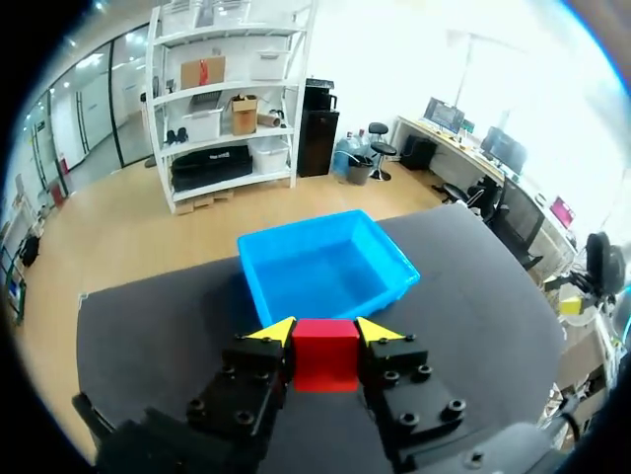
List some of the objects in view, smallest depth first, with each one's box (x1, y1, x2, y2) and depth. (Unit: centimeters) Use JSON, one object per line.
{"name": "blue plastic bin", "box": [238, 210, 420, 327], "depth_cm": 36.7}
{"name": "white metal shelf", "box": [154, 80, 299, 106], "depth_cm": 100.1}
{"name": "white plastic storage box", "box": [181, 109, 222, 142], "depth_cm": 105.1}
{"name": "cardboard box", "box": [232, 95, 257, 135], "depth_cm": 109.7}
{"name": "white metal shelf", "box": [161, 125, 294, 157], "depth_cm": 133.6}
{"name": "white plastic storage box", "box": [247, 137, 289, 174], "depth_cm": 157.2}
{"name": "white metal shelf", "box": [173, 167, 291, 202], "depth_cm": 163.3}
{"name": "black office chair", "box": [369, 122, 398, 181], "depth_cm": 201.4}
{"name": "black stool", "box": [370, 141, 397, 181], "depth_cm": 203.2}
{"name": "computer monitor", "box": [424, 98, 464, 133], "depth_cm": 204.5}

